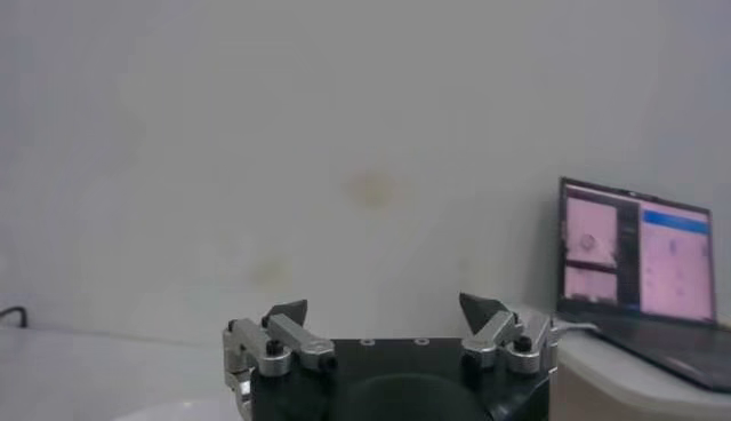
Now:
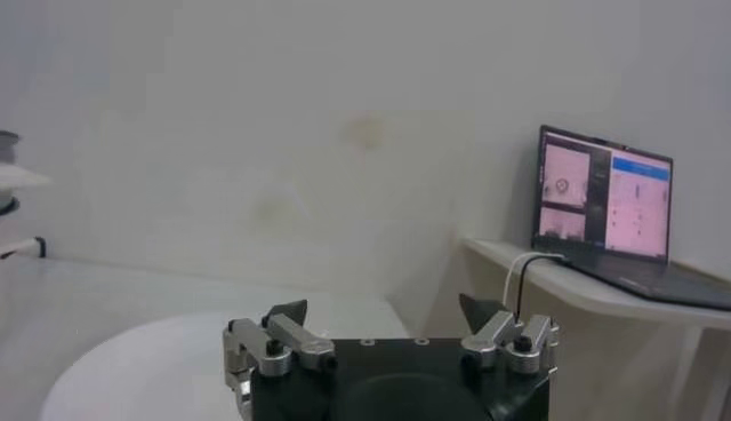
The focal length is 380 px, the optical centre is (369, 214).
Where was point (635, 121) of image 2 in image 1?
[663, 170]
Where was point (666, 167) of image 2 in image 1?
[703, 219]
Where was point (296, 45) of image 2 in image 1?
[298, 101]
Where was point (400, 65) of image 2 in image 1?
[407, 119]
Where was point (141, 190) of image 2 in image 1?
[132, 253]
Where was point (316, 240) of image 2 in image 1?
[319, 305]
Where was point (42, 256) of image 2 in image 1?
[23, 326]
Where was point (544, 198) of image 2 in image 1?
[568, 257]
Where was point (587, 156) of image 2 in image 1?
[614, 209]
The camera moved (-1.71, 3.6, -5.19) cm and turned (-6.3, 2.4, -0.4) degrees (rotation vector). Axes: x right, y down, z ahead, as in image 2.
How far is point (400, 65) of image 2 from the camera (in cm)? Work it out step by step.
In image 1: (407, 119)
Lens distortion: small
Corrected for the turn = (407, 119) rotated by (6.3, -2.4, 0.4) degrees = (393, 74)
Parallax in y = 74 - 65 = 9 px, too small to triangulate
Depth by eye ~ 73.4 cm
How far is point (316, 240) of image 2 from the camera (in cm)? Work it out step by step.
In image 1: (319, 305)
Lens distortion: small
Corrected for the turn = (319, 305) rotated by (6.3, -2.4, 0.4) degrees = (303, 262)
Parallax in y = 262 - 240 = 22 px
Pixels from centre = 262 - 214 = 48 px
Depth = (focal length * move down - pixels from centre * move ahead) / parallax = (380 * 3.6 - 48 * (-5.19)) / 22 = (1368 - (-249.12)) / 22 = 1617.12 / 22 = 73.5 cm
